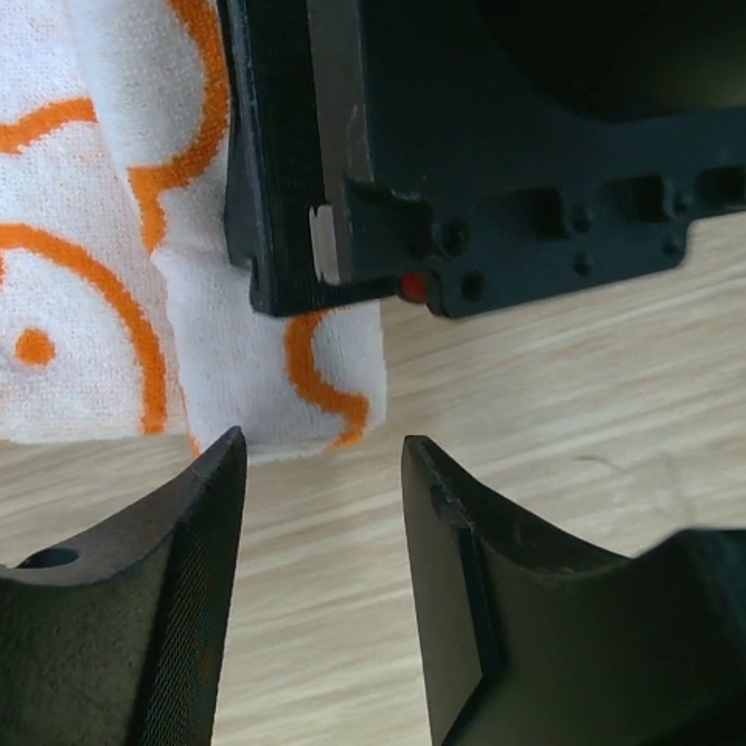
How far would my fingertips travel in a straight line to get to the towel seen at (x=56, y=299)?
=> ~0.094 m.
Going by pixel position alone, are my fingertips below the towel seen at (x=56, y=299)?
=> Yes.
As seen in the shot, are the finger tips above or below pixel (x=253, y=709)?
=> Above.
